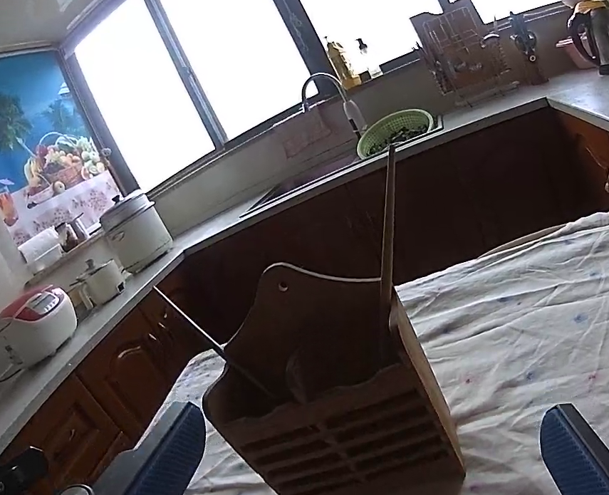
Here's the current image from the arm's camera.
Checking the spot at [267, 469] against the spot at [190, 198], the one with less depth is the spot at [267, 469].
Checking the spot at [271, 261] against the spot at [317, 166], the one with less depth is the spot at [271, 261].
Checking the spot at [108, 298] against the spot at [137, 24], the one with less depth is the spot at [108, 298].
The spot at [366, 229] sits 1.47 m from the camera.
